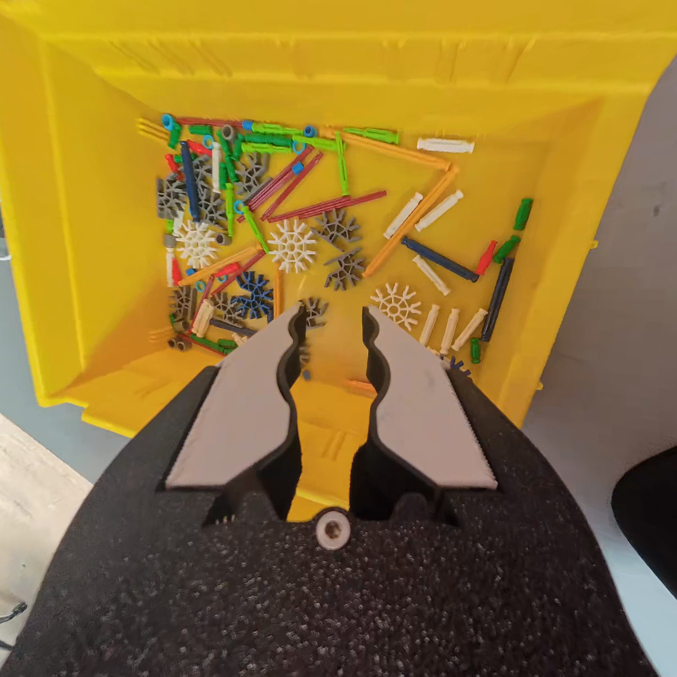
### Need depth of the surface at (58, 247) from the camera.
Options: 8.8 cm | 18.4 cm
18.4 cm

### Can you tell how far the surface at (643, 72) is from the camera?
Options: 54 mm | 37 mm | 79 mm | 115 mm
115 mm

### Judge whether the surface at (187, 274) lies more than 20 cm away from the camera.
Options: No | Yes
Yes

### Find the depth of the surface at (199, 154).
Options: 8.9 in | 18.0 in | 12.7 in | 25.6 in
8.9 in

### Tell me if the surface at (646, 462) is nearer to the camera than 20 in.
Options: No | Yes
Yes

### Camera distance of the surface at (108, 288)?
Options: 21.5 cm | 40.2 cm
21.5 cm

